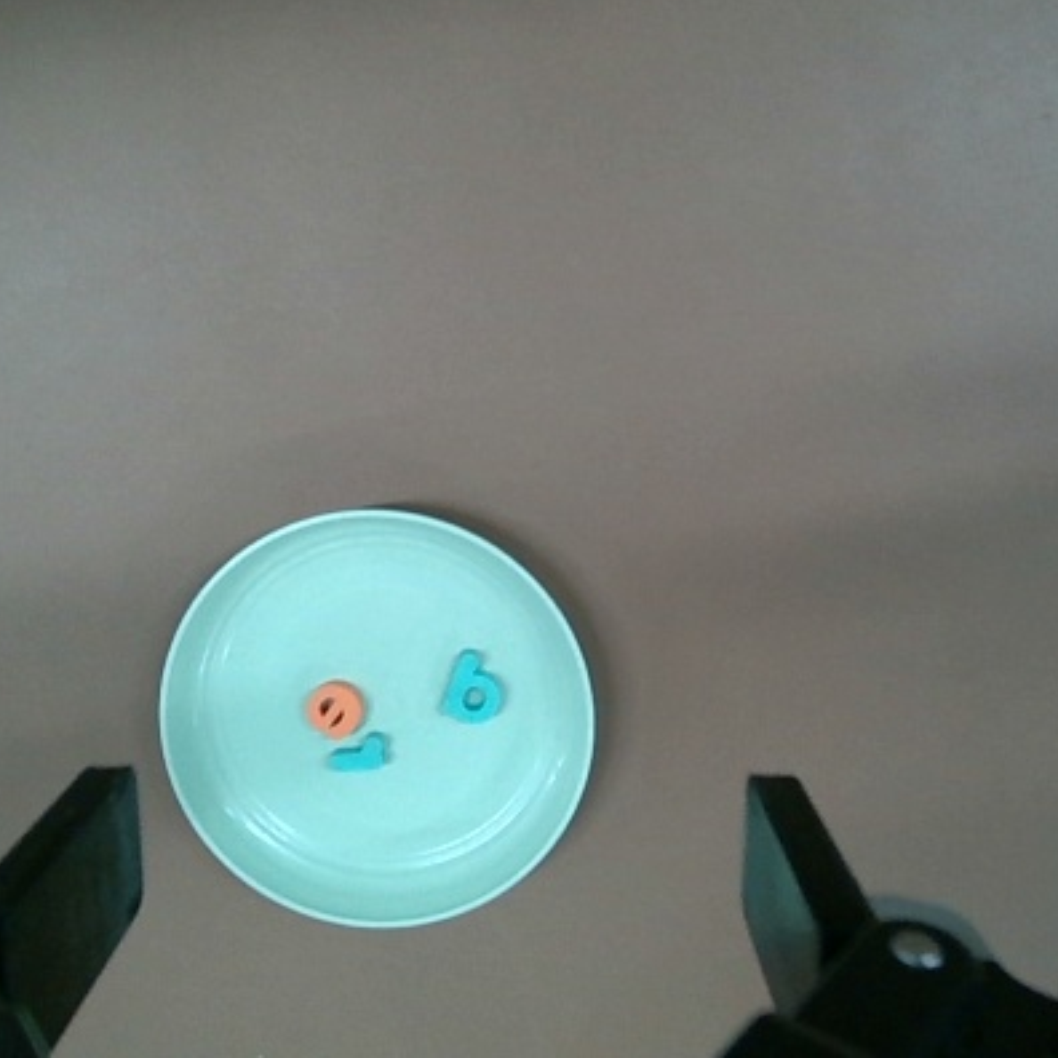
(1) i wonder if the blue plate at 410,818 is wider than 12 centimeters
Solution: Yes
